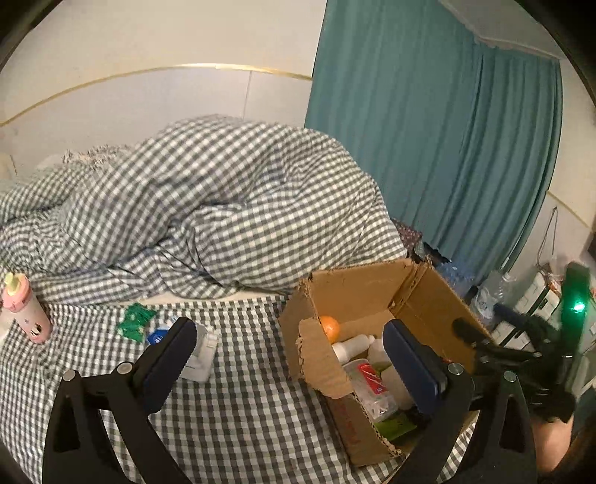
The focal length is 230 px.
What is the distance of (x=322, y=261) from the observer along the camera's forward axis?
1.511 ft

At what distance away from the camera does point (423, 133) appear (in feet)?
4.571

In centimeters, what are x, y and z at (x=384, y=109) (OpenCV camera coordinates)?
(63.9, -97.3, 121.4)

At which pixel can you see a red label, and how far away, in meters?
(373, 387), 0.230 meters

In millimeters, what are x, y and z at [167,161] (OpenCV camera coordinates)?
(-195, -150, 308)

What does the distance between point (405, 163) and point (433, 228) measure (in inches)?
33.87

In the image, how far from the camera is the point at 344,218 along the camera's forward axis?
477 mm

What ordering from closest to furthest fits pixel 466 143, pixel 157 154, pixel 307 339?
pixel 307 339 < pixel 157 154 < pixel 466 143

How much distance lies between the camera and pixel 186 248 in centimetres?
40.4

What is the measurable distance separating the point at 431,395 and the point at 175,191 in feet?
1.274

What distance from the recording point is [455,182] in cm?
170.6

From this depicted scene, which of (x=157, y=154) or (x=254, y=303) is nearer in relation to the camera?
(x=157, y=154)

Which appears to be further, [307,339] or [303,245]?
[303,245]

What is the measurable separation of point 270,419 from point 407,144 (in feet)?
5.991

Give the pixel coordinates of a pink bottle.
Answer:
[24,311]

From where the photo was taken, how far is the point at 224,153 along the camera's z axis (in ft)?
1.152

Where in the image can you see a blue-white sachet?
(158, 335)

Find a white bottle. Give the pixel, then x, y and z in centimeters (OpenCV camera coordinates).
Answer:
(352, 344), at (10.7, 15.2, 35.8)

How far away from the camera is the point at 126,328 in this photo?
0.338 meters

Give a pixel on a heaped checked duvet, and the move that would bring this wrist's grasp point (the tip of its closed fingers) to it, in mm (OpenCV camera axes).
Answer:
(224, 209), offset (-115, -116, 260)

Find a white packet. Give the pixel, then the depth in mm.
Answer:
(199, 357), 327 mm

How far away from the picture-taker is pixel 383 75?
104.7 centimetres

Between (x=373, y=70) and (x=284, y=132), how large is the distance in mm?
1207
